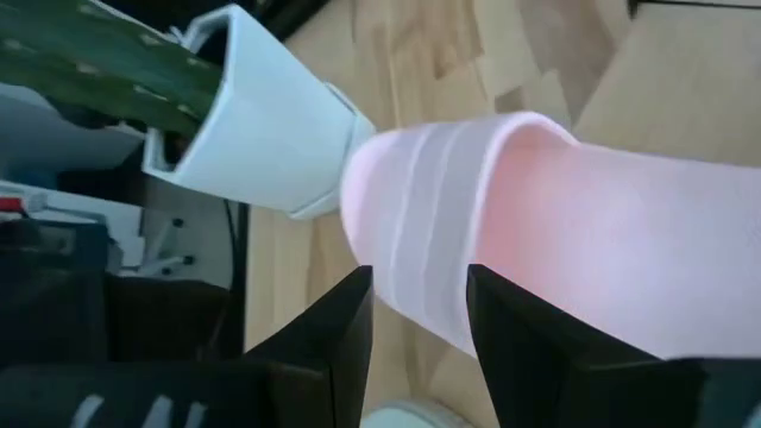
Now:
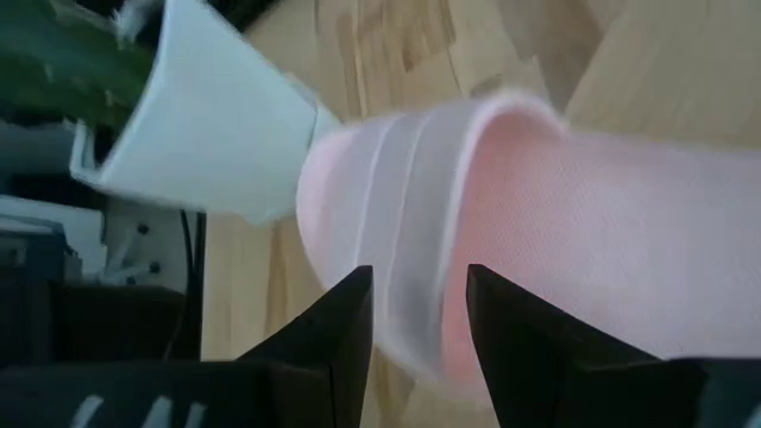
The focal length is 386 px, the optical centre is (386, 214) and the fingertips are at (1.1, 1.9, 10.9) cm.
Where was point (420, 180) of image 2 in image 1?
[449, 186]
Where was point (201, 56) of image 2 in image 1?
[262, 73]
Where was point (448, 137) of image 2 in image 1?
[475, 149]
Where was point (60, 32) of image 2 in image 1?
[146, 51]
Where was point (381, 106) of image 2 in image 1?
[412, 111]
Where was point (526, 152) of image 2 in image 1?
[544, 159]
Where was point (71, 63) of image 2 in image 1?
[154, 81]
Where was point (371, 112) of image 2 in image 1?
[404, 116]
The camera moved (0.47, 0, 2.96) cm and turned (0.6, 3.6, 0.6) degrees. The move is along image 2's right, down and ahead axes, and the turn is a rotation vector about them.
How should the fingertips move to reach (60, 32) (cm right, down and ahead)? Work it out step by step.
Match in image 1: (146, 51)
Lens distortion: small
With the camera's turn undone = (146, 51) rotated by (-0.6, -3.6, -0.6) degrees = (110, 52)
Disparity in x = 110 − 60 = 50 px
Pixels from centre = 110 − 386 = -276 px
Depth = (focal length × move right − pixels from centre × move ahead) / disparity = (386 × 0.47 − (-276) × 2.96) / 50 = (181.42 − (-816.96)) / 50 = 998.38 / 50 = 20.0 cm
Right of the camera ≈ -17.2 cm
Down from the camera ≈ -9.5 cm
Offset = (right, down, depth) − fingertips = (-17.2, -9.5, 20.0) − (1.1, 1.9, 10.9) = (-18.3, -11.4, 9.1) cm
Would closing now pinch that exact spot? no
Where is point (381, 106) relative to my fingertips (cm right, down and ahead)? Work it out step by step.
Match in image 1: (412, 111)
Lens distortion: small
With the camera's turn undone = (412, 111) rotated by (-0.6, -3.6, -0.6) degrees = (387, 115)
Disparity in y = 115 − 106 = 9 px, too small to triangulate
Depth ≈ 28.3 cm
Right of the camera = (x − centre x) × depth / focal length = (381 − 386) × 28.3 / 386 = -0.4 cm
Down from the camera = (y − centre y) × depth / focal length = (106 − 214) × 28.3 / 386 = -7.9 cm
Offset = (right, down, depth) − fingertips = (-0.4, -7.9, 28.3) − (1.1, 1.9, 10.9) = (-1.5, -9.8, 17.4) cm
Would closing now pinch that exact spot? no
